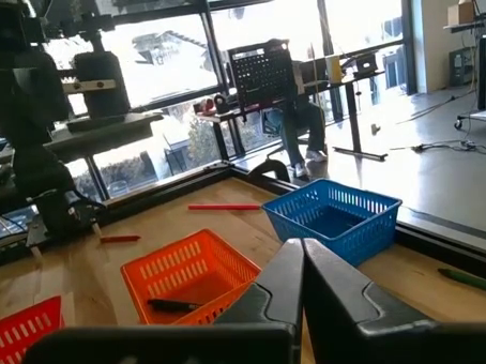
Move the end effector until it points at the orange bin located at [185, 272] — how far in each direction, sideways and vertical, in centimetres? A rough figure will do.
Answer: 12 cm to the left / 19 cm down
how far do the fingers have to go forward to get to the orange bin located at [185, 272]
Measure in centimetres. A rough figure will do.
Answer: About 28 cm
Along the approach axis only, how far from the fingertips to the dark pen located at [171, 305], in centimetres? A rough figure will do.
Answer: About 22 cm
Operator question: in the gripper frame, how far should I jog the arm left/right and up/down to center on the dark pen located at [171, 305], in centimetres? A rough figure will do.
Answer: 13 cm to the left / 20 cm down
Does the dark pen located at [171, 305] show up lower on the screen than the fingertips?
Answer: Yes
